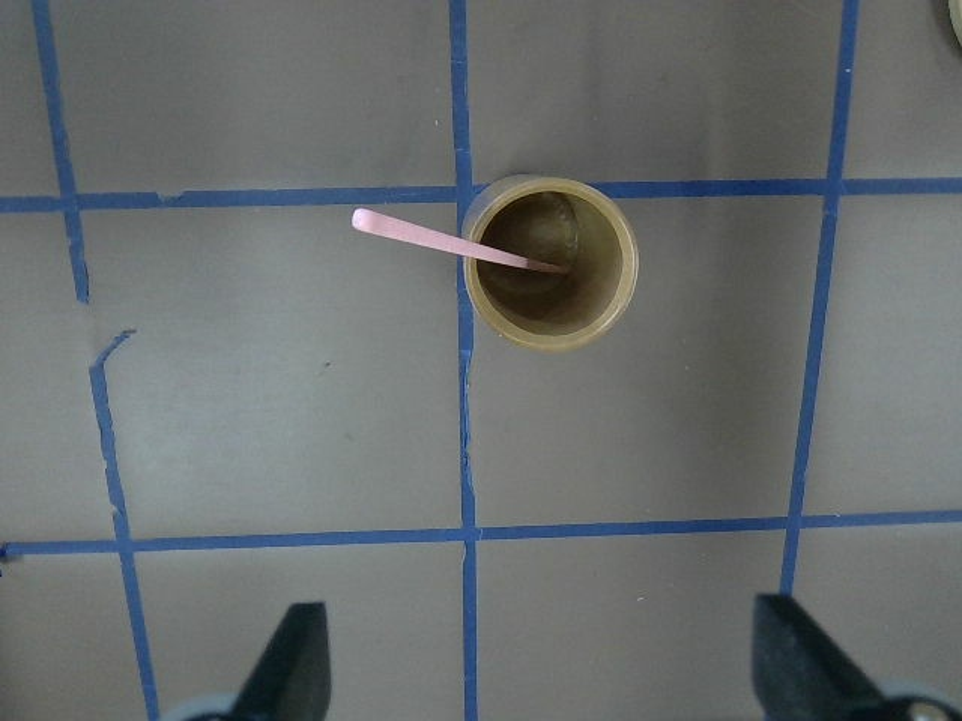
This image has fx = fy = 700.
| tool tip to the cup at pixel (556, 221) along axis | 28.2 centimeters |
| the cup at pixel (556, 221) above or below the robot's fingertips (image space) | above |
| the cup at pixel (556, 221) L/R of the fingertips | right |
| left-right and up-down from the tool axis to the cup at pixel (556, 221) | right 3.2 centimeters; up 11.3 centimeters |
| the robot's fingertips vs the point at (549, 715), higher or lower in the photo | higher |
